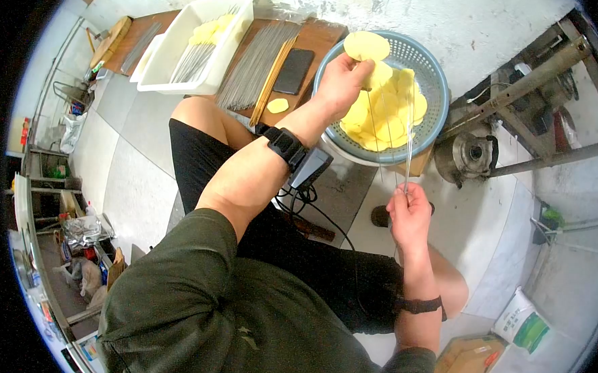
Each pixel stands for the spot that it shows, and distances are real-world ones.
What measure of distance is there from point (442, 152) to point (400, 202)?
516mm

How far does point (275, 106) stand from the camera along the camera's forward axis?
0.519 m

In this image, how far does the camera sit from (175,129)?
37.3 cm

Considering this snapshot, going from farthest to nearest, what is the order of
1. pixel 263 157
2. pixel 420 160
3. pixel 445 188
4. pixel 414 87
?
pixel 445 188
pixel 420 160
pixel 414 87
pixel 263 157

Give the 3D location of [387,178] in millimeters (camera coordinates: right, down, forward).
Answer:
(340, -30, 753)

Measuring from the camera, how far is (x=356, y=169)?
78.3 cm

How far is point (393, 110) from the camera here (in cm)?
47.8

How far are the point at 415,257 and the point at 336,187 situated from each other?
51.7cm

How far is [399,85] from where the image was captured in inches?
17.93

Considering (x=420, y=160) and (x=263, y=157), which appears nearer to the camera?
(x=263, y=157)

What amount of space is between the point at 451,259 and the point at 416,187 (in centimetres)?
70.2

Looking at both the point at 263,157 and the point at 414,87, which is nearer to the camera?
the point at 263,157

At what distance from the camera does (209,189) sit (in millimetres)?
271

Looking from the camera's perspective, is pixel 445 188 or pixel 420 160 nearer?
pixel 420 160

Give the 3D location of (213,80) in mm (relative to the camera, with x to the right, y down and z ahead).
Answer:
(-251, -297, 498)

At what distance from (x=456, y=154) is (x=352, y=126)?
431 millimetres

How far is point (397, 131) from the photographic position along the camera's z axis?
485 mm

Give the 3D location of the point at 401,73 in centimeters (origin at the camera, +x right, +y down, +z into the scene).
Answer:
(26.8, -30.9, 44.5)

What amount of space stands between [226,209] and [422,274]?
0.332m

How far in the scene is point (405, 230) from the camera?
30.1cm

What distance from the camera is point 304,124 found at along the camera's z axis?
0.948 ft

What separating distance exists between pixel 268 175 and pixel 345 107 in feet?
0.502

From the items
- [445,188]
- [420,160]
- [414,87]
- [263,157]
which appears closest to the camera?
[263,157]
